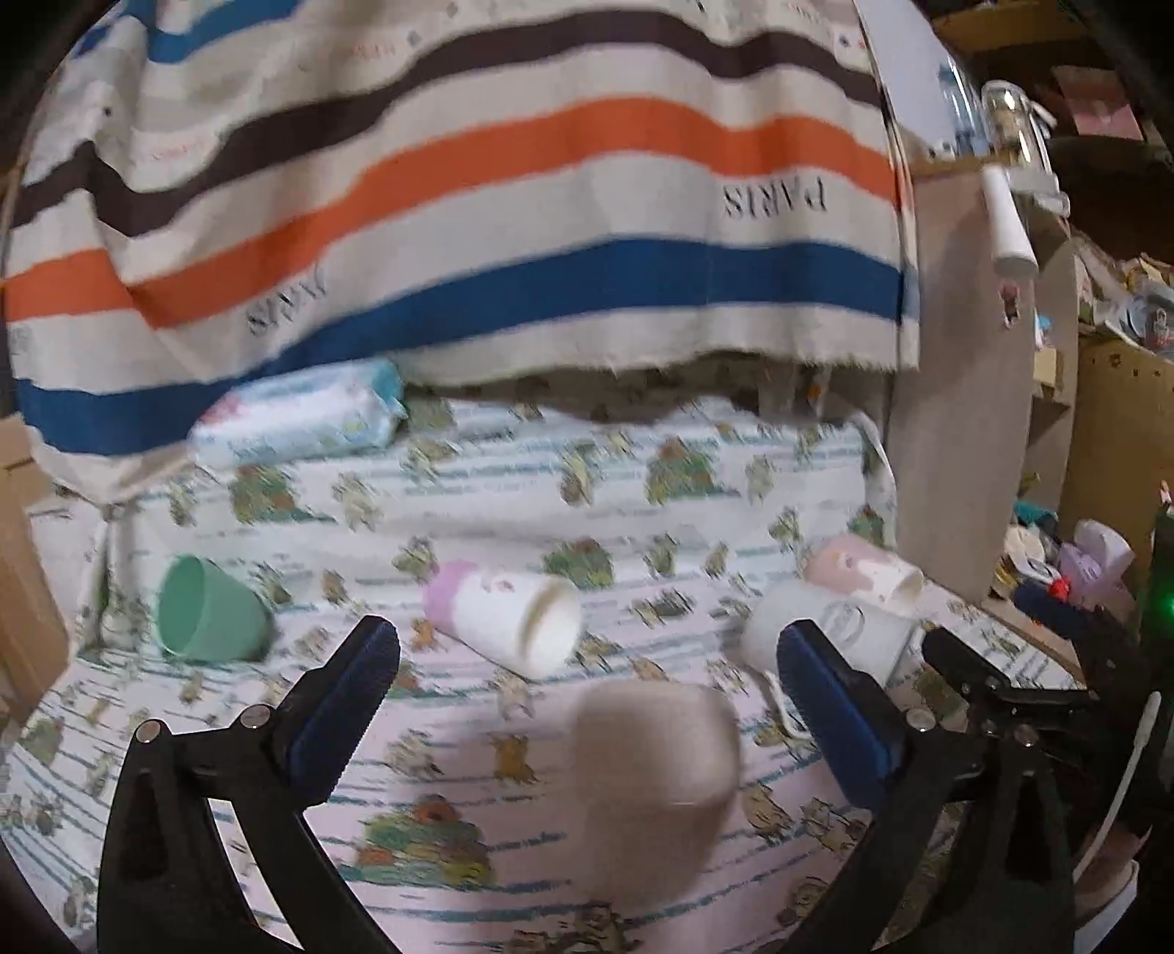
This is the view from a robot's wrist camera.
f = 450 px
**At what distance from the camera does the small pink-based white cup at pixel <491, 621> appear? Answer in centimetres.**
29.5

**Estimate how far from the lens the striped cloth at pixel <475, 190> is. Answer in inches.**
12.8

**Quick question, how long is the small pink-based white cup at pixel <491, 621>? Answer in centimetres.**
12.3

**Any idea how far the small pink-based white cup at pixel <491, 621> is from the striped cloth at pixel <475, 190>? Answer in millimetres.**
356

